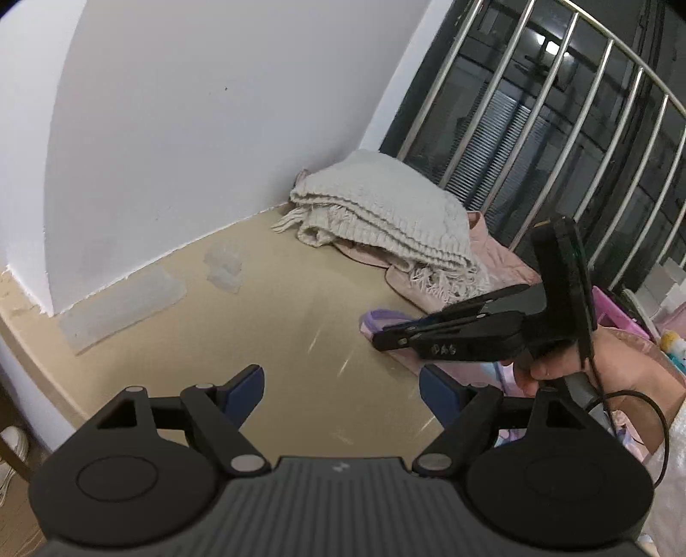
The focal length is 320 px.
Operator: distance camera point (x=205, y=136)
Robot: 24.9 cm.
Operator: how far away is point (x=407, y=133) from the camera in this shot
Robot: 81.3 cm.
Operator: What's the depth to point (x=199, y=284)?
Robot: 27.1 cm.
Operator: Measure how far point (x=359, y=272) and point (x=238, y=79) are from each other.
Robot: 28.5 cm.
